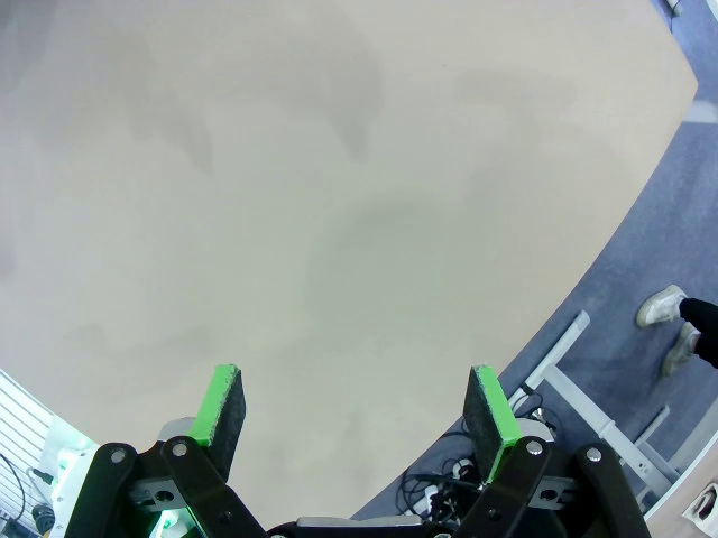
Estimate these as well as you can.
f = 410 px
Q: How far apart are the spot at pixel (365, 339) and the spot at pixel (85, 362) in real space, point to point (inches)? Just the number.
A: 8.6
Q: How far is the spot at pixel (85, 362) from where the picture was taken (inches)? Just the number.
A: 10.2
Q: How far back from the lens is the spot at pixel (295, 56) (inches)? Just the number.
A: 8.8
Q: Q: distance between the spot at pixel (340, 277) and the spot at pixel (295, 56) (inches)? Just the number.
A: 5.8
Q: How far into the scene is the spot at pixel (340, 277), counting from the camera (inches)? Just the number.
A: 10.7
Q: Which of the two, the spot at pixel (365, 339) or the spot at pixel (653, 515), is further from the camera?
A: spot at pixel (653, 515)
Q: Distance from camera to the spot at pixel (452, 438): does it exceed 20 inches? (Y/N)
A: Y
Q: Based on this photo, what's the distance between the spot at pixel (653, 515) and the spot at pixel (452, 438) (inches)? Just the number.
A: 34.0
